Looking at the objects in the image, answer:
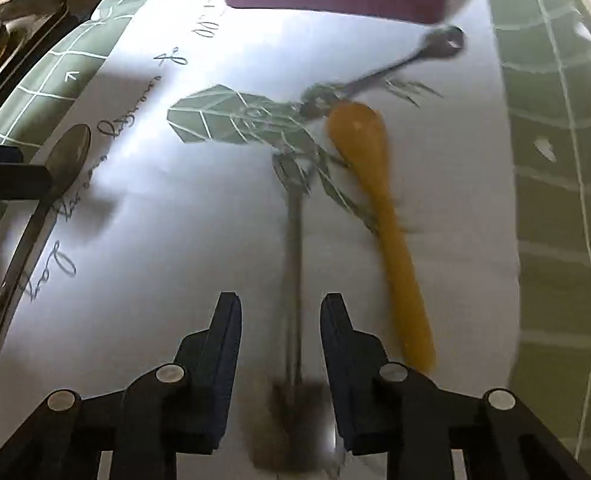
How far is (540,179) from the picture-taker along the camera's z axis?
0.168 meters

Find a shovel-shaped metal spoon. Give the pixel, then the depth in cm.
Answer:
(295, 257), 16.1 cm

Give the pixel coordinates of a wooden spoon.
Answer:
(388, 219)

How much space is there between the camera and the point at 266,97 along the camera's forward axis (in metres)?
0.203

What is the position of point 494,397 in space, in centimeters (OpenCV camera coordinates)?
(4.5, 3.7, 6.9)

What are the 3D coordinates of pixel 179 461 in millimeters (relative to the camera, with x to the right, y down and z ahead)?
(-47, 94, 127)

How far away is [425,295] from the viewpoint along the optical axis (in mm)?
149

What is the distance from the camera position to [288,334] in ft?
0.485

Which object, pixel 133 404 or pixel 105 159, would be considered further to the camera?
pixel 105 159

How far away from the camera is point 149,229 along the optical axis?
172mm

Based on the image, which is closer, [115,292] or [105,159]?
[115,292]

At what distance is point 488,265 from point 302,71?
0.511 ft

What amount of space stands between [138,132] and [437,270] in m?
0.182

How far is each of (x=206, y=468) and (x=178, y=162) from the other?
5.99 inches

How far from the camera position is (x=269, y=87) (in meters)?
0.207

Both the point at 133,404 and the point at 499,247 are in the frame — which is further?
the point at 499,247

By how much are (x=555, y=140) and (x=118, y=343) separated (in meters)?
0.263

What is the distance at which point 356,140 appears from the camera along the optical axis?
17.9 cm

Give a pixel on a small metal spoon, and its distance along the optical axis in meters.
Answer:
(401, 63), 0.209 meters

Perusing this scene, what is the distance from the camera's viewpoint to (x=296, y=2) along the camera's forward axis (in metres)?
0.233
